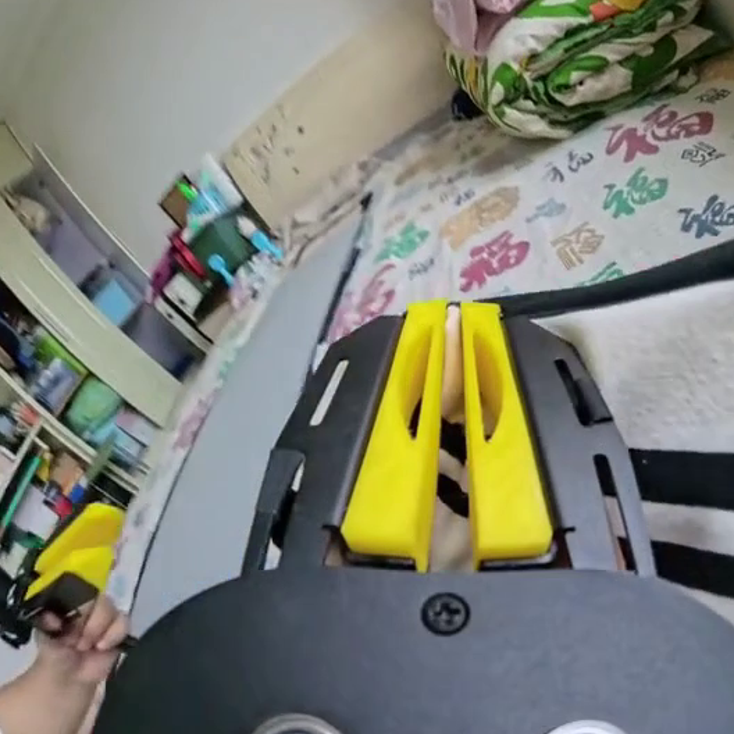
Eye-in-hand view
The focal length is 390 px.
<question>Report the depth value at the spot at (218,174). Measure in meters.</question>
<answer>2.367m</answer>
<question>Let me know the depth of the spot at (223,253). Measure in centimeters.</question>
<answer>238.7cm</answer>
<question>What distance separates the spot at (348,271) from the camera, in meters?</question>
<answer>1.095m</answer>
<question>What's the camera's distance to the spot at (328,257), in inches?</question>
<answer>51.7in</answer>
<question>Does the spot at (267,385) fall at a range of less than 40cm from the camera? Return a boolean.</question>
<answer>false</answer>
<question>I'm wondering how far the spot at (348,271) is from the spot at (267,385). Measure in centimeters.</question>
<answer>40.2cm</answer>
